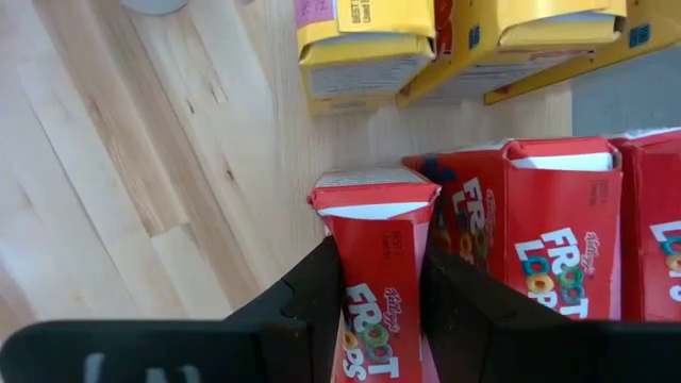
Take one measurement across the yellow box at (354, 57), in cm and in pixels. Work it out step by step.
Real span ≈ 3.9 cm
Edge pixels: (299, 57), (433, 57)
Span in pixels = 433 − 299 = 134 px
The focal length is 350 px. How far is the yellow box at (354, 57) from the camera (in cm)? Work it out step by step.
Distance from the camera = focal length × real span / span in pixels = 350 × 3.9 / 134 = 10.2 cm
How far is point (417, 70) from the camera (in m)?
0.116
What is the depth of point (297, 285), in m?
0.071
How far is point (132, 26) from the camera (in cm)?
33.3
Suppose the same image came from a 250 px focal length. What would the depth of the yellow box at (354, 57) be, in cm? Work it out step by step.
Distance from the camera = focal length × real span / span in pixels = 250 × 3.9 / 134 = 7.3 cm
